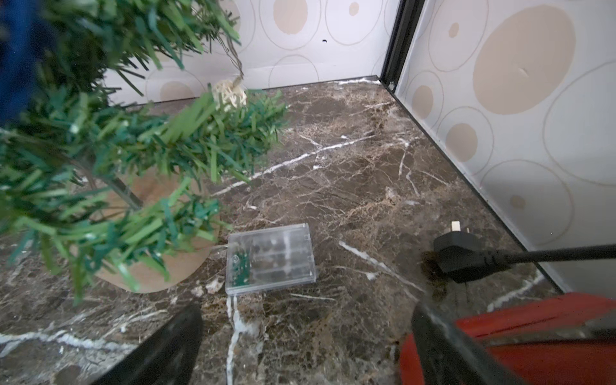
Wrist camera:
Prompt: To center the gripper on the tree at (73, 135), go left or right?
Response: Left

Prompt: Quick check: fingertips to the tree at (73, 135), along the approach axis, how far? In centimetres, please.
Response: Approximately 2.6 cm

